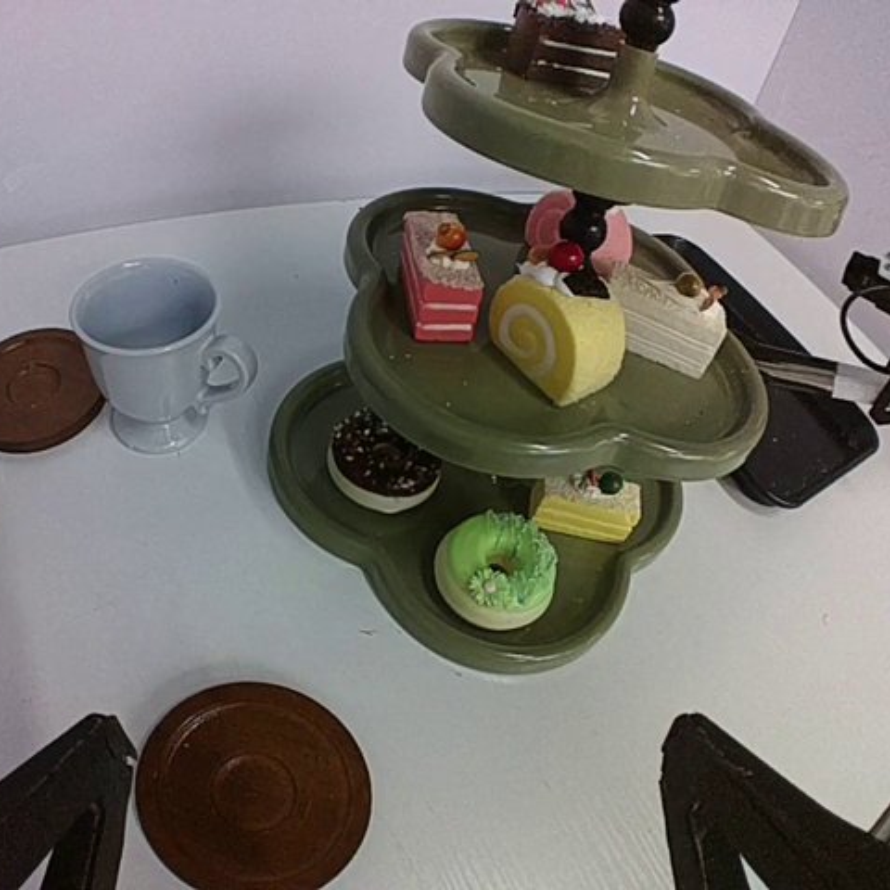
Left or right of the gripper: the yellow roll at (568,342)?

Right.

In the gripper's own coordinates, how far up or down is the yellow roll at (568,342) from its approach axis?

Up: 15 mm.

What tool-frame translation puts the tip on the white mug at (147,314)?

Left: 153 mm, up: 1 mm, forward: 293 mm.

